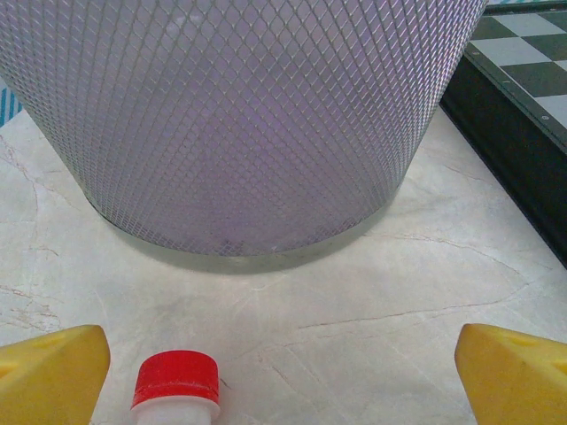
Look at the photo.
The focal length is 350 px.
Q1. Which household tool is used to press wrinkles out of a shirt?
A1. An iron

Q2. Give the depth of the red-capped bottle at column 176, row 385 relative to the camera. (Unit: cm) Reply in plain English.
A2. From the look of it, the red-capped bottle at column 176, row 385 is 12 centimeters from the camera.

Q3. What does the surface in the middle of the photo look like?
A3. It is a pale, marble-like surface with faint brownish veins.

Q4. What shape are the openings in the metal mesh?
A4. They are small diamond shapes.

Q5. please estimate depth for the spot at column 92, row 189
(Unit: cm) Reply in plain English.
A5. The distance between the lens and the spot at column 92, row 189 is 15 centimeters.

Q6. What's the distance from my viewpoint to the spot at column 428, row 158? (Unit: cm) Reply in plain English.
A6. The camera is separated from the spot at column 428, row 158 by 24 centimeters.

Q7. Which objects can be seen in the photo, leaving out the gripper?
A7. Mesh basket, capped bottle, checkered board

